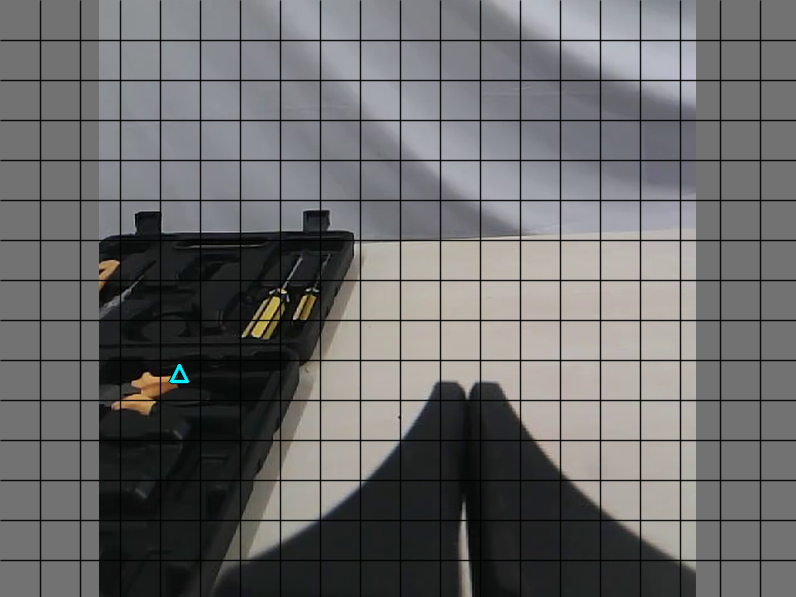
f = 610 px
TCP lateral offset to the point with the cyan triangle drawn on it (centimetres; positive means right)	-20.3
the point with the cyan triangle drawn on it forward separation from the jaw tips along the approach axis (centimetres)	31.1
